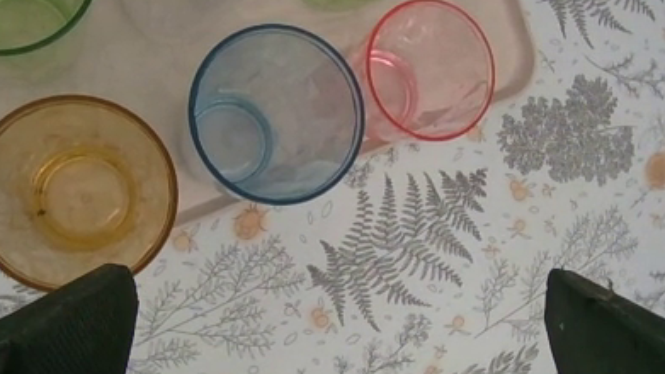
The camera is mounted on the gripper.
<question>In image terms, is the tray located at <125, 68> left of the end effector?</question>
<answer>Yep</answer>
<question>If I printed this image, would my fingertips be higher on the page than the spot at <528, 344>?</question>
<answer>Yep</answer>
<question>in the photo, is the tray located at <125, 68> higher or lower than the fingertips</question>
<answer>Higher</answer>
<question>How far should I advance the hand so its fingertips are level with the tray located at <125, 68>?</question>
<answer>9.7 in</answer>
